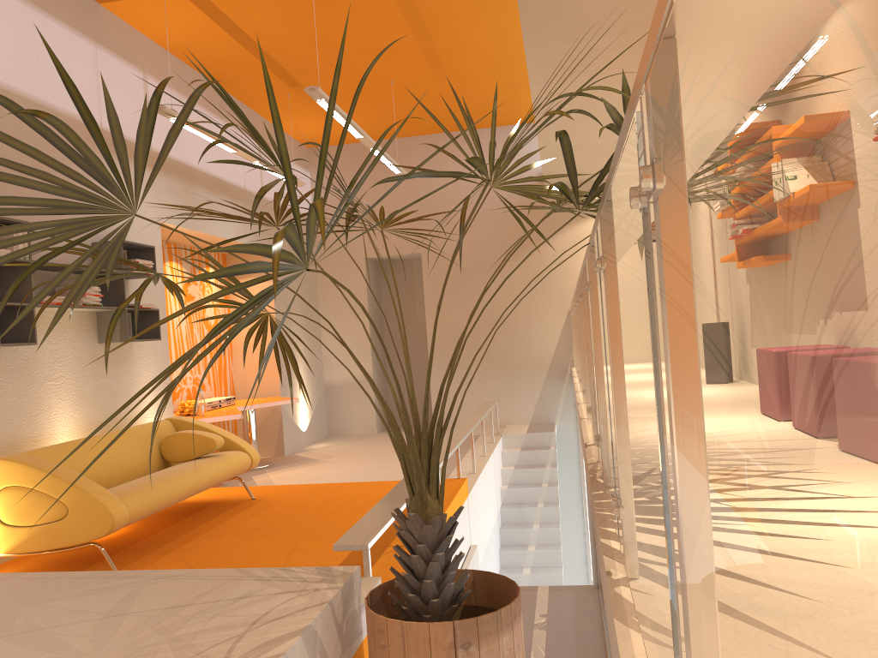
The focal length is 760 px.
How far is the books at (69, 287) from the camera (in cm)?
545.8
